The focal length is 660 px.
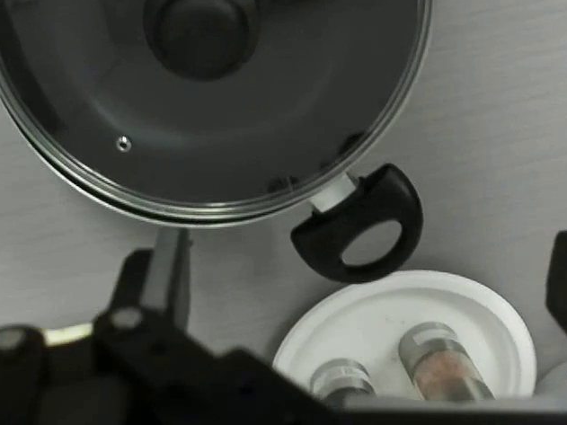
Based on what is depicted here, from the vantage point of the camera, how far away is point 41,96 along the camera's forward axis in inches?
15.26

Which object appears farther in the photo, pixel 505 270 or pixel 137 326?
pixel 505 270

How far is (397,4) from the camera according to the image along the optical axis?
36.2 cm

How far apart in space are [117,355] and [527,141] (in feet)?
1.554

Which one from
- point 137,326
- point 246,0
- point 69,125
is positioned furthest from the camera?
point 69,125

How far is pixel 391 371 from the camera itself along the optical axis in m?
0.602

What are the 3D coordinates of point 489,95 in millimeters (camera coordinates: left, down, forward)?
(-154, -89, 504)

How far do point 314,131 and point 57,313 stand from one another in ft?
0.919

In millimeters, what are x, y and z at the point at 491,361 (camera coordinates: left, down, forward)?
(-181, 131, 600)

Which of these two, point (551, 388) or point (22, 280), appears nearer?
point (22, 280)

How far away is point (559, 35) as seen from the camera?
490mm

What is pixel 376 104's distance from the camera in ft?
1.290

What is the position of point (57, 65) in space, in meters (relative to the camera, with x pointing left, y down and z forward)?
(0.138, -0.090, 0.389)

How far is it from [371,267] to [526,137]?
0.588 ft

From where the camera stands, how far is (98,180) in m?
0.404

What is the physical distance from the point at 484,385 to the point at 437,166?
0.574ft

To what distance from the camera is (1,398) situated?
0.309ft

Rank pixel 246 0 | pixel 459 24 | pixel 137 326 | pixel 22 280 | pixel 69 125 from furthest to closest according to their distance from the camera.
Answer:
pixel 22 280 > pixel 459 24 > pixel 69 125 > pixel 246 0 > pixel 137 326

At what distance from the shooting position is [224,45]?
311mm

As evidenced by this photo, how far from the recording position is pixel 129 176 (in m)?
0.413

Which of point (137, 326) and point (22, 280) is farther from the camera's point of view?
point (22, 280)

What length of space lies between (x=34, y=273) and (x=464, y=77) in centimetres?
37.2

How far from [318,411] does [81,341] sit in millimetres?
49
